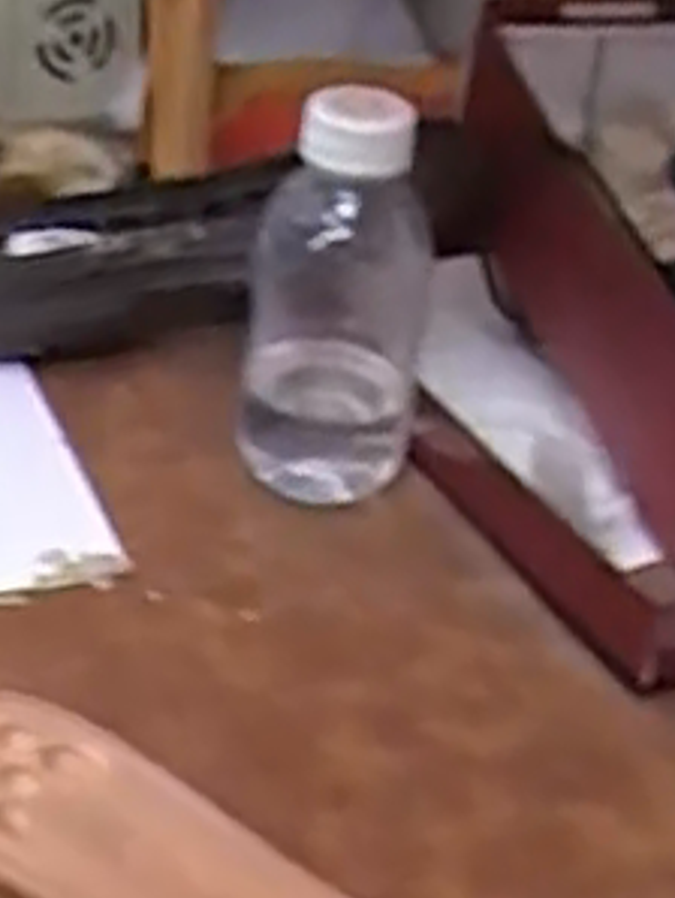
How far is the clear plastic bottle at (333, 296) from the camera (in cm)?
66.9
